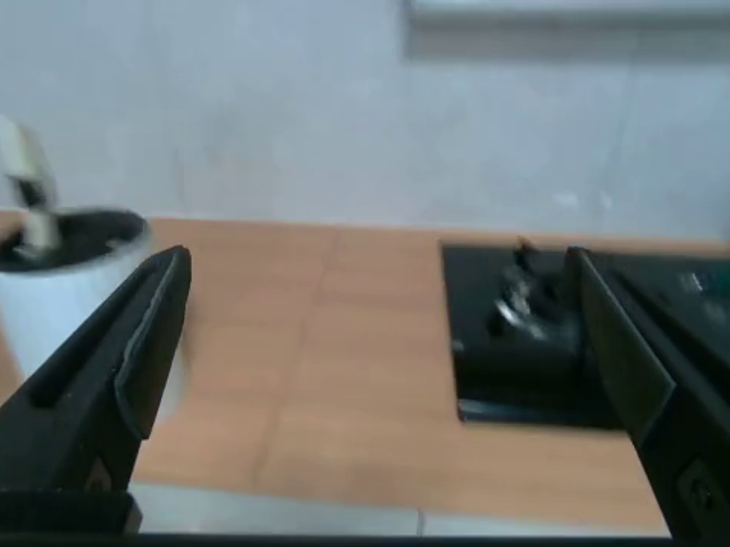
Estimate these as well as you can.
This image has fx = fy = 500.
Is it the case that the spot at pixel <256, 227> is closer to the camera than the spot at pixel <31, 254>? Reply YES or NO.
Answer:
NO.
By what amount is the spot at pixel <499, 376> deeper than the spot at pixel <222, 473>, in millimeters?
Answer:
105 millimetres.
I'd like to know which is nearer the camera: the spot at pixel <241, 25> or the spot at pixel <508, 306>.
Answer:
The spot at pixel <508, 306>.
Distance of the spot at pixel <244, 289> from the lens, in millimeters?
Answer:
703 millimetres.
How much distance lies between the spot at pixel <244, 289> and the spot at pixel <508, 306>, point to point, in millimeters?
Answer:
367 millimetres.
